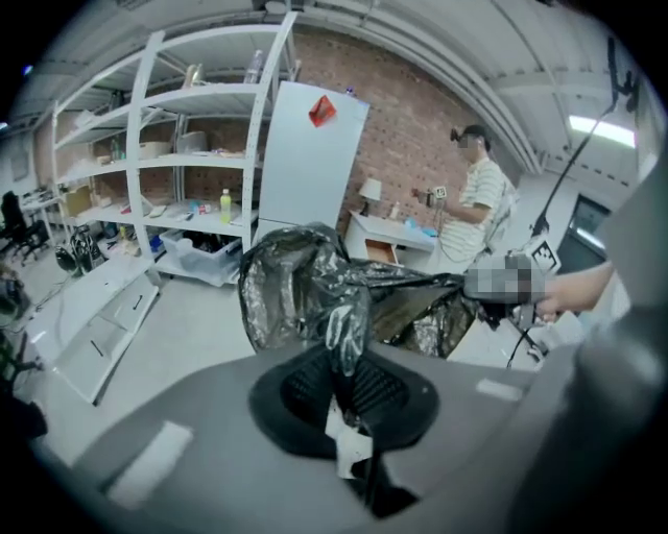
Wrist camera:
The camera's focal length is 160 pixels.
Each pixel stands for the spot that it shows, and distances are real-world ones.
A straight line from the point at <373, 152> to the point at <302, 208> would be 105 cm long.
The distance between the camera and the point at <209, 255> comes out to 85 cm.
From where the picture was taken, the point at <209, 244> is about 103 cm away.
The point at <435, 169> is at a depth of 156 cm.
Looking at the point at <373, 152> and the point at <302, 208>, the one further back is the point at <373, 152>.
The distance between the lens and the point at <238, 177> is 130 cm.
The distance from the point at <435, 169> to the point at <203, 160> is 225 cm.
